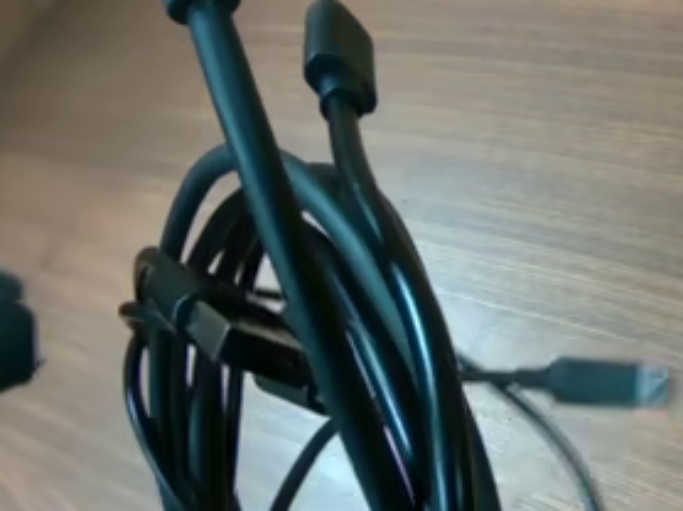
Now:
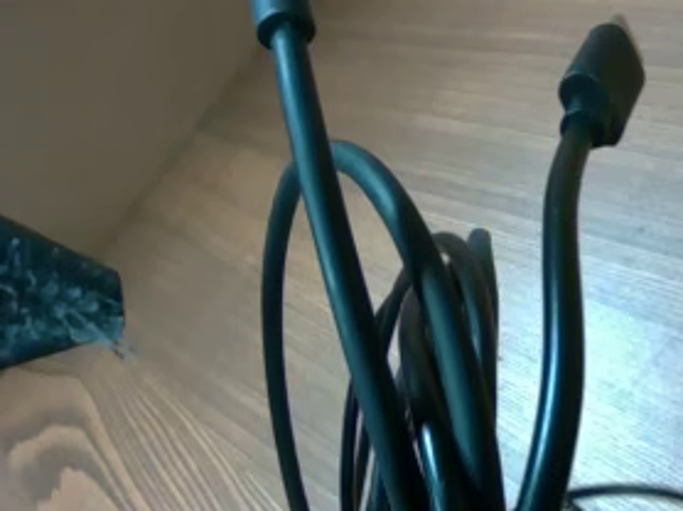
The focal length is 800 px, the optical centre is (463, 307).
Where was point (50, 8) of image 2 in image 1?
out of view
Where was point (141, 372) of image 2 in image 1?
out of view
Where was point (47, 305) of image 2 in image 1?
moved
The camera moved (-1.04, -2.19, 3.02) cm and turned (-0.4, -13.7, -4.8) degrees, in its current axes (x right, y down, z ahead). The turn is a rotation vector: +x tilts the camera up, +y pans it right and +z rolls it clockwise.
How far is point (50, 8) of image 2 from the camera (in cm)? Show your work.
Match in image 1: out of view, so can't triangulate
Estimated depth ~ 74.7 cm
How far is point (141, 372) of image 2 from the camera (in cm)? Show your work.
Match in image 1: out of view, so can't triangulate
Estimated depth ~ 70.2 cm
